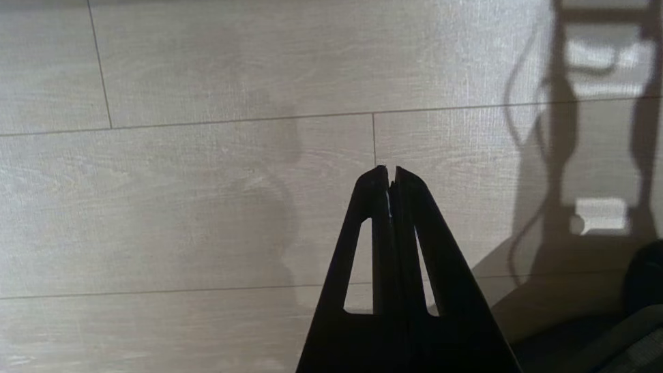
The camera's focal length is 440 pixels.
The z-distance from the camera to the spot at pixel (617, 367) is 305mm.
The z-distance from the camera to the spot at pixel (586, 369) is 325mm.
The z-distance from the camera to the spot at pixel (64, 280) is 548mm.
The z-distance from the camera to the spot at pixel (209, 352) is 554mm.
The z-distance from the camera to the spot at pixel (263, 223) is 511mm.
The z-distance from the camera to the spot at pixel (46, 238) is 537mm.
